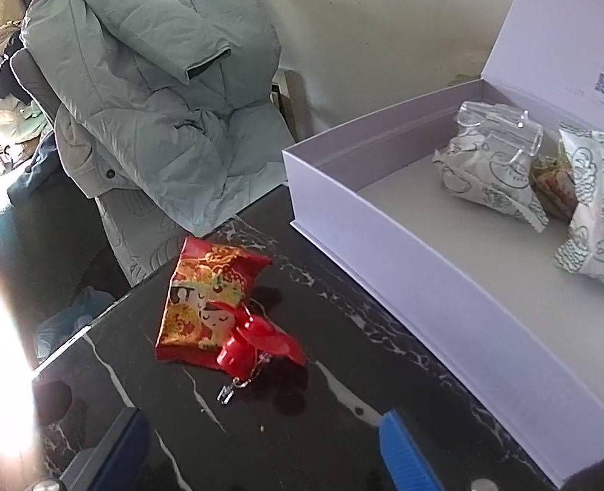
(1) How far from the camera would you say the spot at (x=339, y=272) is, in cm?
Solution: I'd estimate 22.1 cm.
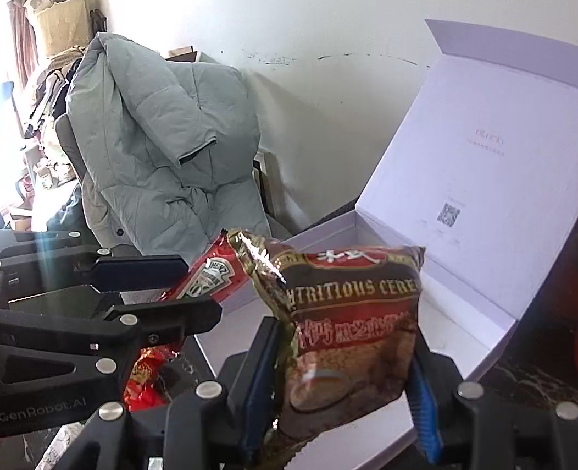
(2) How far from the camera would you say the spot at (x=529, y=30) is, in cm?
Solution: I'd estimate 28.9 cm.
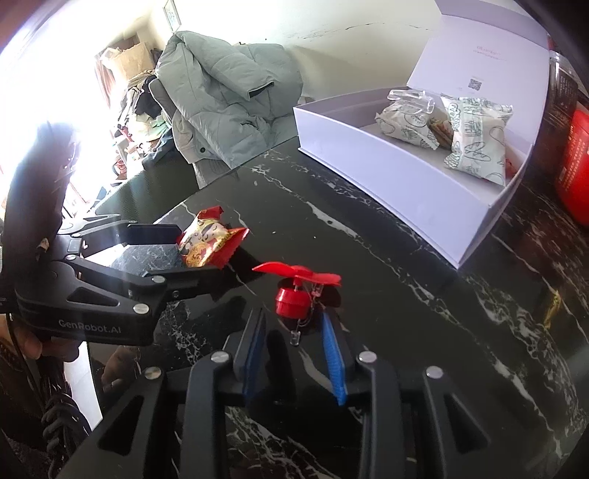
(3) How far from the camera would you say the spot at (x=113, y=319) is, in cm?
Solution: I'd estimate 7.0 cm.
